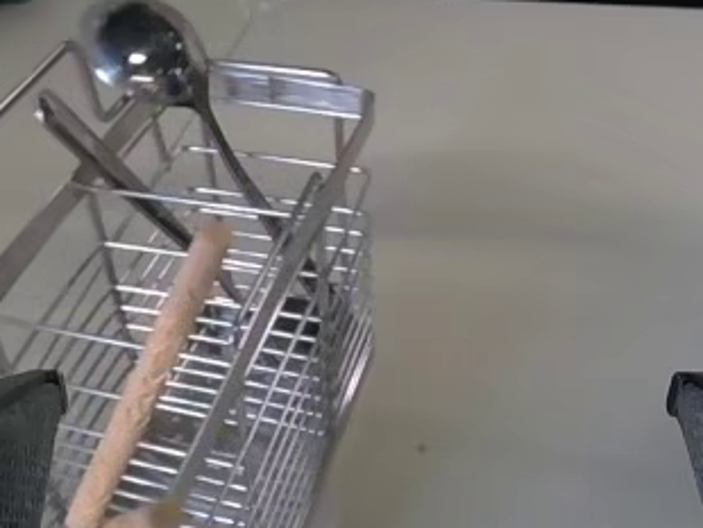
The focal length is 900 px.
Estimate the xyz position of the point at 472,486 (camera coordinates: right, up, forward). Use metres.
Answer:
(0.047, -0.088, 0.353)

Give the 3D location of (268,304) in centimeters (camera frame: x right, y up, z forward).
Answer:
(-2.3, -1.1, 24.7)

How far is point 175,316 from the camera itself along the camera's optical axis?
242mm

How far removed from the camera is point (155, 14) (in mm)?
302

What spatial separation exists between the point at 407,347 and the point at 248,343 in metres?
0.184

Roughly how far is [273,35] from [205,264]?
17.90 inches

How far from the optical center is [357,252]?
0.333 metres

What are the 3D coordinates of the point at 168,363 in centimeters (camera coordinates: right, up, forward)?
(-4.8, -2.6, 23.2)

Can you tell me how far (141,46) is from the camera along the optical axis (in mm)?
297

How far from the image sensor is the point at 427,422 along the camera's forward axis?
37.7 cm

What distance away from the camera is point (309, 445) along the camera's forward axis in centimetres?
33.8

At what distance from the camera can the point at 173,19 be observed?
0.998 ft

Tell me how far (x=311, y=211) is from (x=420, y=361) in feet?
0.487

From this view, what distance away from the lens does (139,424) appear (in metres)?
0.216

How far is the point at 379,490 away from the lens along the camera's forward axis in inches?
13.80
